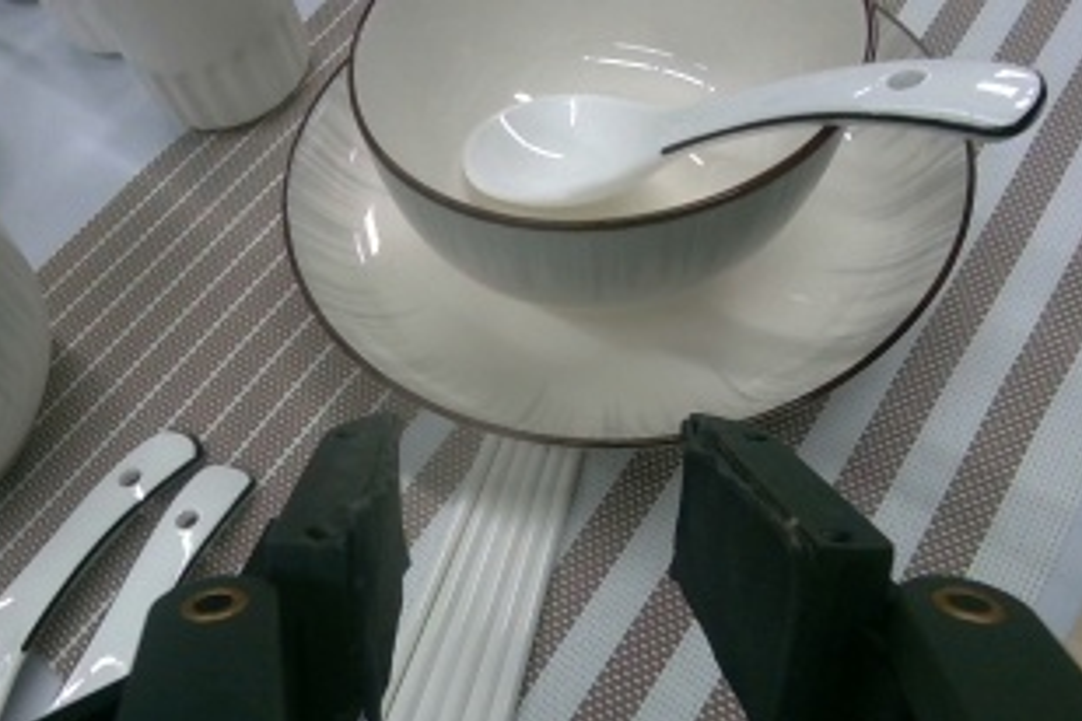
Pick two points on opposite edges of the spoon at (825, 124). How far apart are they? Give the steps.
Actual size ≈ 13.2 cm
Edge pixels: (463, 160), (1038, 103)
Size in the image = √((1038 - 463)² + (160 - 103)²) = 578 px
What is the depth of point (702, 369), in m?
0.20
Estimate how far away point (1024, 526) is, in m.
0.18
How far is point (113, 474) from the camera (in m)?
0.21
